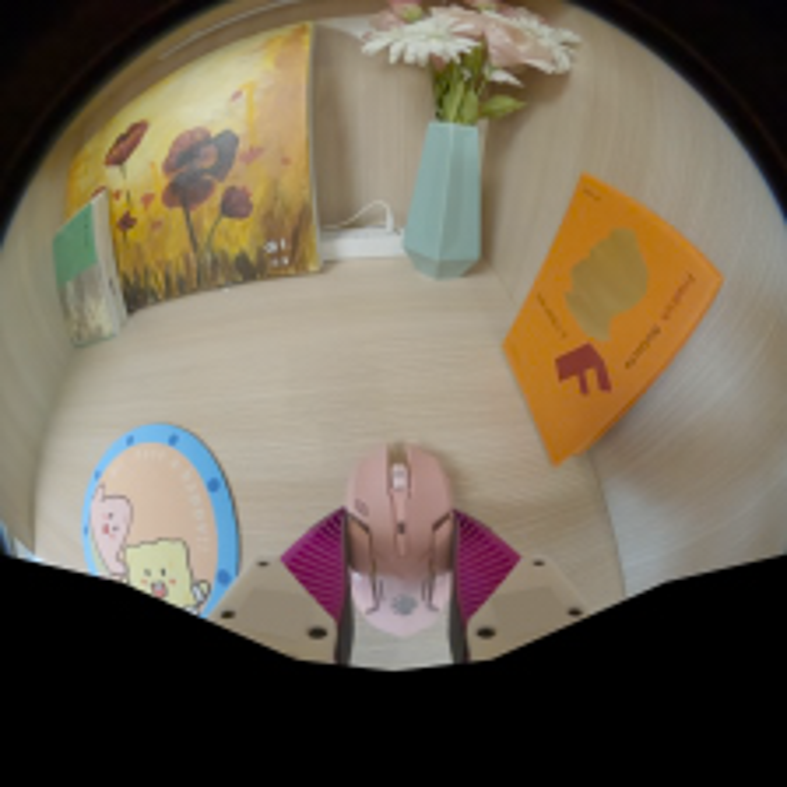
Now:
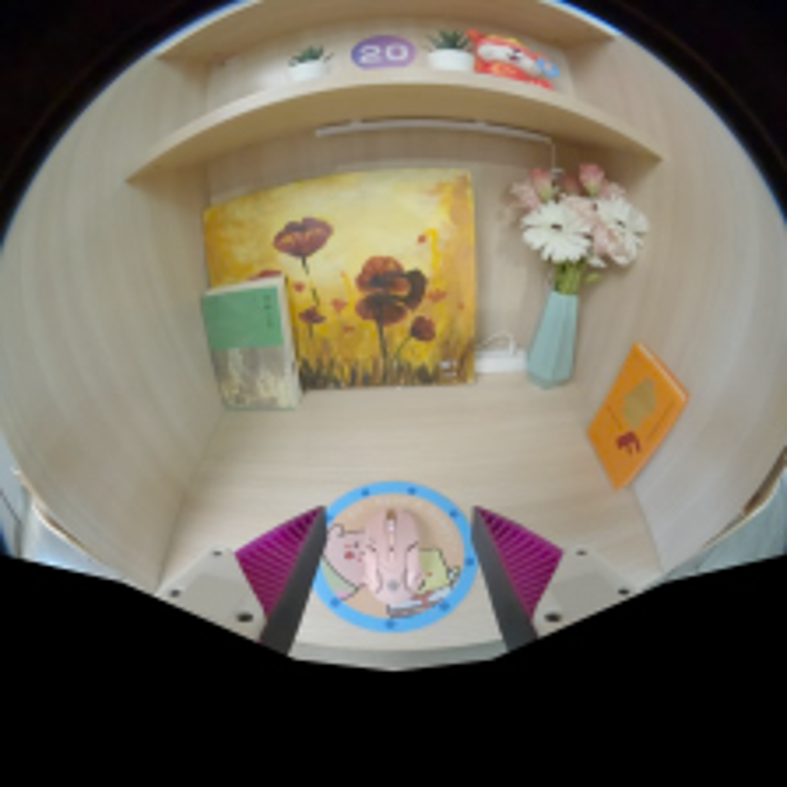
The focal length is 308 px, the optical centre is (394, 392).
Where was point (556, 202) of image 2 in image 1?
[428, 18]
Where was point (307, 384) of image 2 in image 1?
[131, 304]
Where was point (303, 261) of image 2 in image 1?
[121, 167]
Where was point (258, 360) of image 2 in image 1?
[83, 287]
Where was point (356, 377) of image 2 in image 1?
[170, 283]
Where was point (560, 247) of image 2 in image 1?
[417, 43]
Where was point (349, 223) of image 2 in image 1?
[165, 111]
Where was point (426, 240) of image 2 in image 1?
[241, 95]
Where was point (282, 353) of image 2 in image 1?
[96, 272]
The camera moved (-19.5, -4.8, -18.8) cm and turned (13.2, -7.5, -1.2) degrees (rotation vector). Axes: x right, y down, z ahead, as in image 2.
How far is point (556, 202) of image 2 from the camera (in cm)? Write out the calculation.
Match in image 1: (428, 18)
Lens distortion: too large to triangulate
Depth ~ 36.0 cm
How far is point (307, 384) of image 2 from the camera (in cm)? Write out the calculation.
Match in image 1: (131, 304)
Lens distortion: too large to triangulate
Depth ~ 59.5 cm
